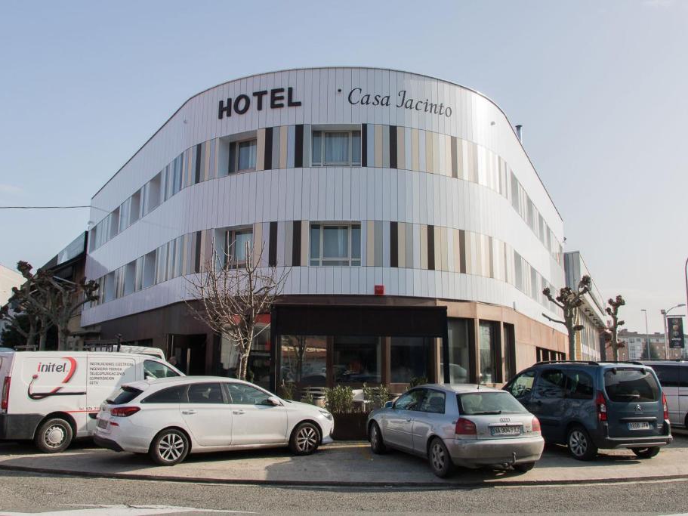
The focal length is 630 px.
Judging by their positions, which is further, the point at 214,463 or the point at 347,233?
the point at 347,233

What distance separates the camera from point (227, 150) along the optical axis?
949 inches

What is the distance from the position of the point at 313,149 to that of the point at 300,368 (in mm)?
7793

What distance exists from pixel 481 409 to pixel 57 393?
26.8 ft

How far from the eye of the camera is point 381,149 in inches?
875

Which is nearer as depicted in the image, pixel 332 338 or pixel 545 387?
pixel 545 387

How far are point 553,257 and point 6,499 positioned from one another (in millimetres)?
35830

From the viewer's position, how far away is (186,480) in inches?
389

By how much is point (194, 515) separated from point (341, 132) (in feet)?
56.7

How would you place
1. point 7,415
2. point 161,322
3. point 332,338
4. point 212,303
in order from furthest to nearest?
point 161,322 → point 332,338 → point 212,303 → point 7,415

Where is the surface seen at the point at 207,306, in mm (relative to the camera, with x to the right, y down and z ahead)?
(-3553, 1256, 16324)

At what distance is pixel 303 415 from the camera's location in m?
12.1

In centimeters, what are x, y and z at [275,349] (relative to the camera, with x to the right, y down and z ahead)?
(-174, 231, 1588)

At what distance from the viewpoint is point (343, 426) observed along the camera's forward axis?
14.3m

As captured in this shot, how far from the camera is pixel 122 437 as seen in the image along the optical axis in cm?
1040

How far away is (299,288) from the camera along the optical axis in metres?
21.4

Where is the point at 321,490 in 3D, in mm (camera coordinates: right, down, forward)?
(-339, 3476, 9403)

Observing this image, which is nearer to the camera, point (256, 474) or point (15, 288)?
point (256, 474)

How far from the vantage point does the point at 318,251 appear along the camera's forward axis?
2185cm

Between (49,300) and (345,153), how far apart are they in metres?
16.4

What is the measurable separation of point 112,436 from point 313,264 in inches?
468

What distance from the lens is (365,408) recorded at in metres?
14.8

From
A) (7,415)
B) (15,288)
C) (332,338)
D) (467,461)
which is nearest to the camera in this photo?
(467,461)
